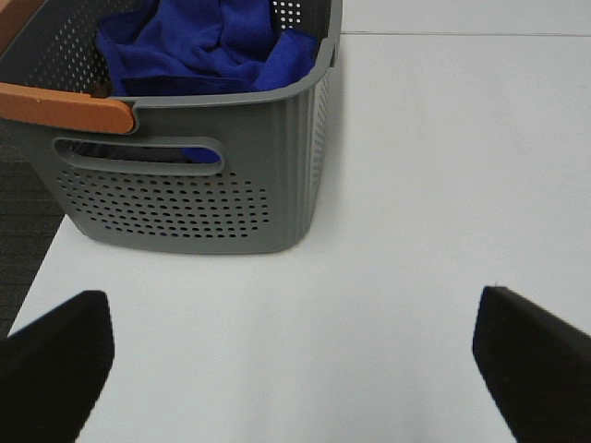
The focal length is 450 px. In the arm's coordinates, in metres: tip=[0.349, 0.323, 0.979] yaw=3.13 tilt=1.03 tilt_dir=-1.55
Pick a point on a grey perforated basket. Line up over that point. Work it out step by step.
Grey perforated basket: at (199, 197)
Going straight down, the gripper lands: below the picture
Offset right in the picture ≈ -0.076 m
Offset up in the picture ≈ 0.172 m
Picture right, in the arm's axes = (cos(yaw), sin(yaw)) = (cos(3.13), sin(3.13)) = (-1.000, 0.012)
Picture up, in the arm's axes = (-sin(yaw), cos(yaw)) = (-0.012, -1.000)
Move = offset right × picture right + offset up × picture up = -0.076 × (-1.000, 0.012) + 0.172 × (-0.012, -1.000) = (0.074, -0.173) m
Goal = tip + move = (0.349, 0.323) + (0.074, -0.173) = (0.423, 0.150) m
Length of the move = √(0.074² + (-0.173)²) = 0.188 m
Lined up to begin with (within 0.02 m)? 0.188 ≥ 0.02, so no
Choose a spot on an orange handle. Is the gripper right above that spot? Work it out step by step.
Orange handle: at (65, 108)
Going straight down, the gripper lands: below the picture
Offset right in the picture ≈ -0.142 m
Offset up in the picture ≈ 0.169 m
Picture right, in the arm's axes = (cos(yaw), sin(yaw)) = (cos(3.13), sin(3.13)) = (-1.000, 0.012)
Picture up, in the arm's axes = (-sin(yaw), cos(yaw)) = (-0.012, -1.000)
Move = offset right × picture right + offset up × picture up = -0.142 × (-1.000, 0.012) + 0.169 × (-0.012, -1.000) = (0.140, -0.171) m
Goal = tip + move = (0.349, 0.323) + (0.140, -0.171) = (0.489, 0.152) m
Length of the move = √(0.140² + (-0.171)²) = 0.221 m
Lined up (within 0.02 m)? 0.221 ≥ 0.02, so no
